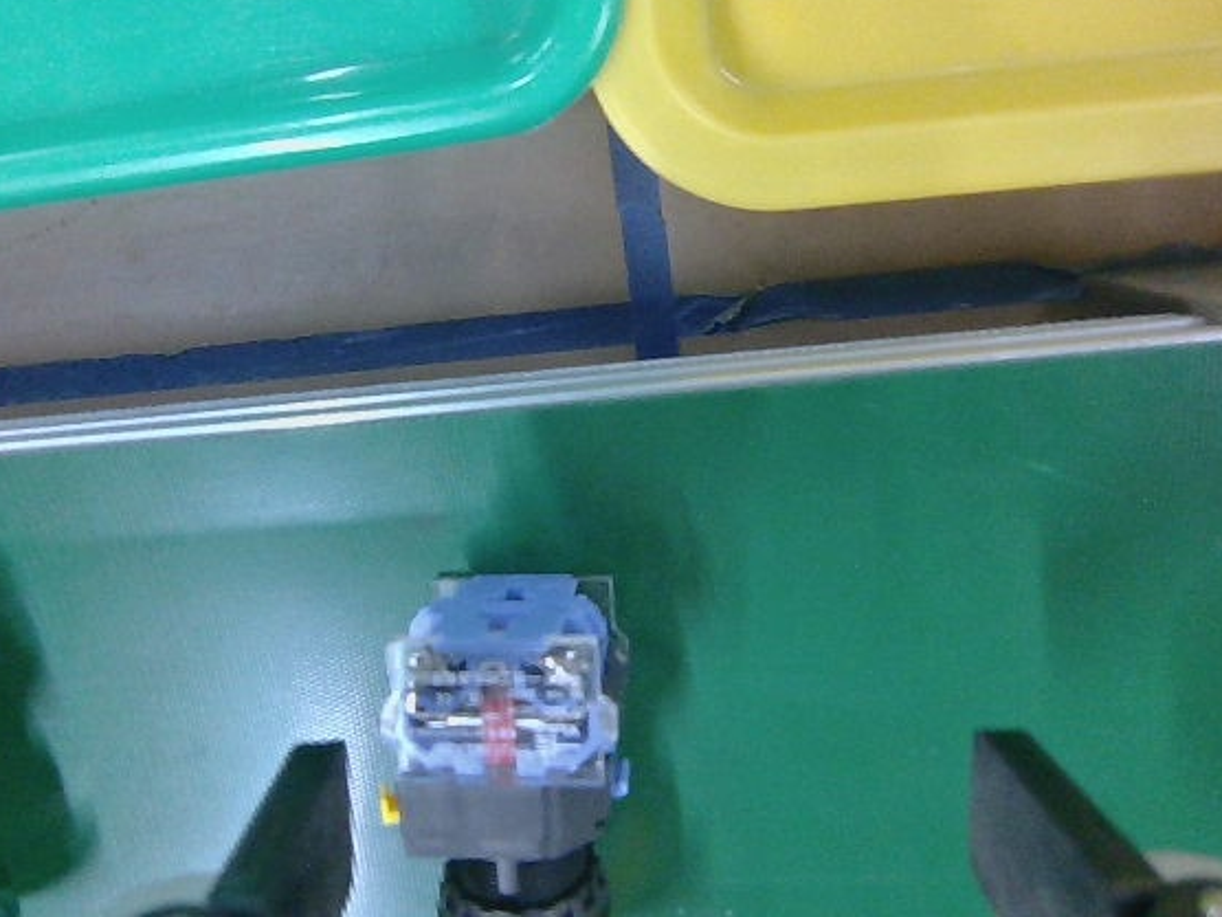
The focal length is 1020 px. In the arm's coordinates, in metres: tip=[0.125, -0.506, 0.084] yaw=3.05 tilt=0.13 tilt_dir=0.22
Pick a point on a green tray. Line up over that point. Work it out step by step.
Green tray: pixel (106, 27)
Going straight down, the gripper lands at: (658, 703)
Offset right in the picture ≈ -0.123 m
Offset up in the picture ≈ 0.130 m
Picture right, in the arm's axes = (cos(yaw), sin(yaw)) = (cos(3.05), sin(3.05)) = (-0.996, 0.091)
Picture up, in the arm's axes = (-sin(yaw), cos(yaw)) = (-0.091, -0.996)
Move = offset right × picture right + offset up × picture up = -0.123 × (-0.996, 0.091) + 0.130 × (-0.091, -0.996) = (0.111, -0.141) m
New position = tip + move = (0.125, -0.506) + (0.111, -0.141) = (0.236, -0.647) m
Distance to move = √(0.111² + (-0.141)²) = 0.179 m
Lined up already (within 0.02 m)? 0.179 ≥ 0.02, so no
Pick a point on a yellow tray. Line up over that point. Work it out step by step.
Yellow tray: pixel (853, 31)
Going straight down, the gripper lands at: (658, 703)
Offset right in the picture ≈ 0.039 m
Offset up in the picture ≈ 0.122 m
Picture right, in the arm's axes = (cos(yaw), sin(yaw)) = (cos(3.05), sin(3.05)) = (-0.996, 0.091)
Picture up, in the arm's axes = (-sin(yaw), cos(yaw)) = (-0.091, -0.996)
Move = offset right × picture right + offset up × picture up = 0.039 × (-0.996, 0.091) + 0.122 × (-0.091, -0.996) = (-0.050, -0.118) m
New position = tip + move = (0.125, -0.506) + (-0.050, -0.118) = (0.075, -0.624) m
Distance to move = √((-0.050)² + (-0.118)²) = 0.128 m
Lined up already (within 0.02 m)? 0.128 ≥ 0.02, so no
